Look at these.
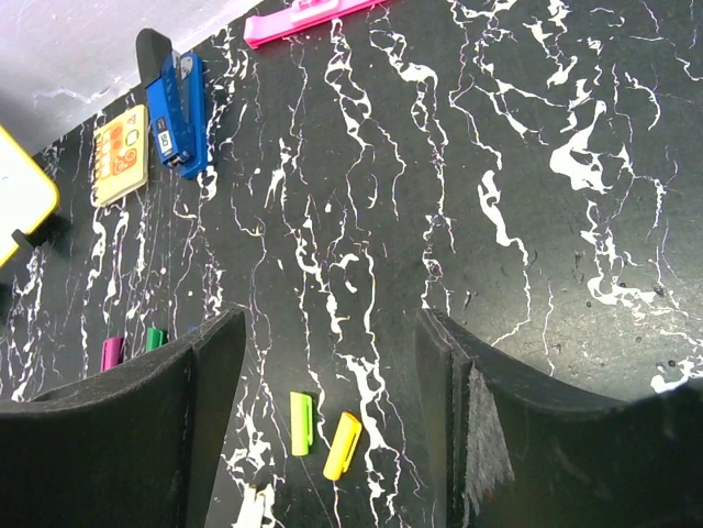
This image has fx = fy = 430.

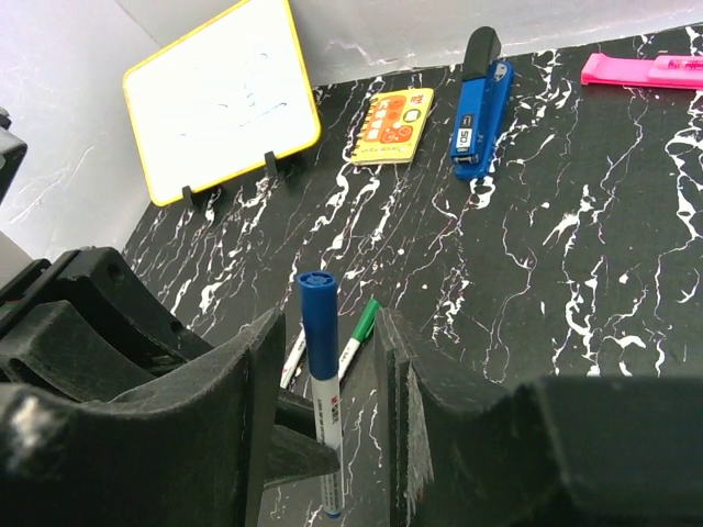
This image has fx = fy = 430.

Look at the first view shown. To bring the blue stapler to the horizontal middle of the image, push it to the right.
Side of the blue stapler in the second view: right.
